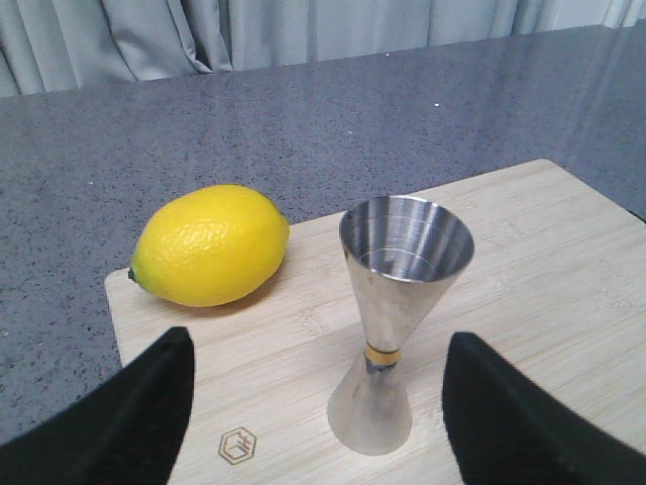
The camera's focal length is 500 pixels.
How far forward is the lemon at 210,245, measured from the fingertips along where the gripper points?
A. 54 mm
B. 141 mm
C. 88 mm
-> B
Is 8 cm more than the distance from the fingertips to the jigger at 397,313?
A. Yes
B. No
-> A
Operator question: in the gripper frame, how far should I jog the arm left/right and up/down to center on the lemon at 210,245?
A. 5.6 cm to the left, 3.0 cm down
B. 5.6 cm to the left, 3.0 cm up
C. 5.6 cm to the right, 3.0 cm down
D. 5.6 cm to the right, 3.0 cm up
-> A
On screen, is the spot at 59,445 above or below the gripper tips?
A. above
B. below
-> B
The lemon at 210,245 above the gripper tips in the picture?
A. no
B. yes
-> B
